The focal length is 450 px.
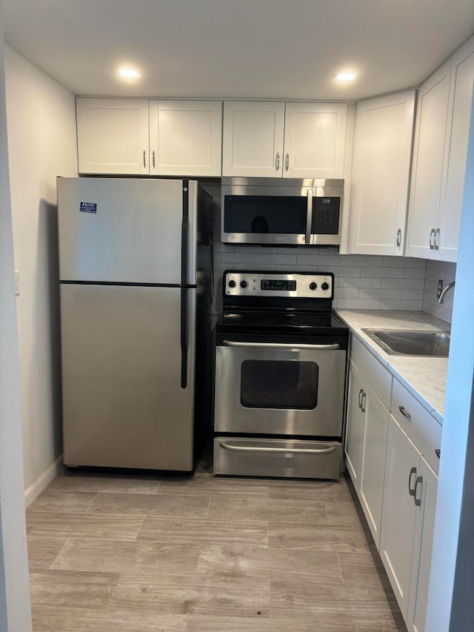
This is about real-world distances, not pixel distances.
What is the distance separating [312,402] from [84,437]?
1.34 meters

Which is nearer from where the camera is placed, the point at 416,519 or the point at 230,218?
the point at 416,519

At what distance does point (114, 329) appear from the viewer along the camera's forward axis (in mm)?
2496

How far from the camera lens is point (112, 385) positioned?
8.34 ft

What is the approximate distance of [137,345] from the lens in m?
2.50

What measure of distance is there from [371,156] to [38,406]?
7.92ft

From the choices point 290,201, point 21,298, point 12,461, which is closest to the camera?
point 12,461

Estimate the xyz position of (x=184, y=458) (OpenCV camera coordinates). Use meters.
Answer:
(-0.31, 0.82, 2.58)

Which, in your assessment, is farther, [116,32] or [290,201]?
[290,201]

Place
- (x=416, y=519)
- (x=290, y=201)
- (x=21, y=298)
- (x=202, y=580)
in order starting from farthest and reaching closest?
(x=290, y=201) → (x=21, y=298) → (x=202, y=580) → (x=416, y=519)

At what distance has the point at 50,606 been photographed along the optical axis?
172 centimetres

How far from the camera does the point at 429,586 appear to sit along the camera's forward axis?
3.32 ft

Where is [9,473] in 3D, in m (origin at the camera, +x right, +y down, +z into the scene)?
(-0.52, 0.36, 1.02)

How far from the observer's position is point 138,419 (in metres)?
2.56

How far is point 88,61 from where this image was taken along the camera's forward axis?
219 centimetres

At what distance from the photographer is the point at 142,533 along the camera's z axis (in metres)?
2.15

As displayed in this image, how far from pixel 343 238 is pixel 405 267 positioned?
56 cm

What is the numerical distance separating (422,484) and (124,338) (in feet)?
5.53

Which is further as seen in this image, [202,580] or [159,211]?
[159,211]

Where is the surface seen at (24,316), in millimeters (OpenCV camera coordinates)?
(-1085, 0, 2281)

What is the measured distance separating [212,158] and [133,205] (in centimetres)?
67

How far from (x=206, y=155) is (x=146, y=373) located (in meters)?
1.38

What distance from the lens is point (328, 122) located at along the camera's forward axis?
273 centimetres
